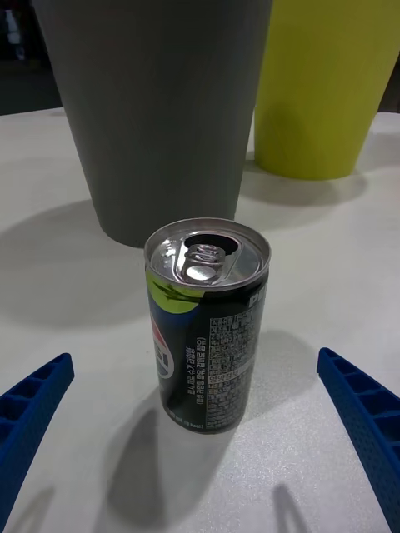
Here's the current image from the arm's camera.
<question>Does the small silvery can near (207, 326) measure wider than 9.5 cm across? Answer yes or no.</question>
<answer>no</answer>
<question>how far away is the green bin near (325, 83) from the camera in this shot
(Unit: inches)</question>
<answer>roughly 15.3 in</answer>
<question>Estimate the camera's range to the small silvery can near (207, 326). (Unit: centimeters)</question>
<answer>roughly 12.7 cm</answer>
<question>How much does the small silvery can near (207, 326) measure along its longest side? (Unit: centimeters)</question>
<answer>roughly 11.4 cm</answer>
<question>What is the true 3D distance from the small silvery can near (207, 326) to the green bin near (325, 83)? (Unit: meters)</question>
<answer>roughly 0.386 m</answer>
